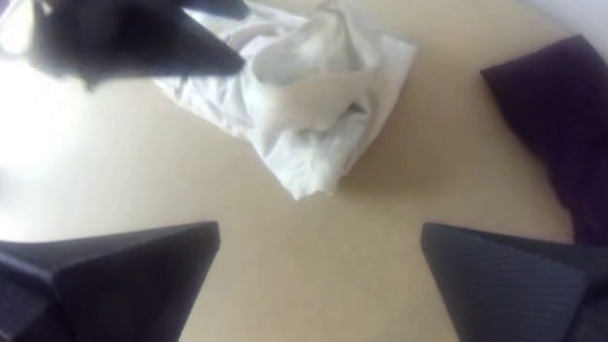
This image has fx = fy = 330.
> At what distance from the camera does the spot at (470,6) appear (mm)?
Close to 332 millimetres.
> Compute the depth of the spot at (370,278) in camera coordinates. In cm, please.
Roughly 27.3 centimetres.
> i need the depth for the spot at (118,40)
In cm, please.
The spot at (118,40) sits about 12.0 centimetres away.
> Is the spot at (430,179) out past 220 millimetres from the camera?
yes
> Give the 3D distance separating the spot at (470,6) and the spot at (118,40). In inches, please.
Best guess: 15.4 inches.
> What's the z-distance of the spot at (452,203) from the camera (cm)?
It's roughly 28.0 centimetres from the lens.
